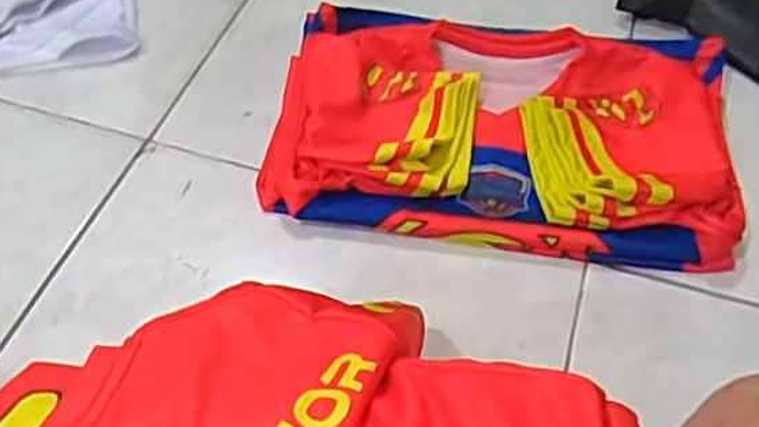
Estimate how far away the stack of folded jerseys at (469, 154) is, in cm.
71.8
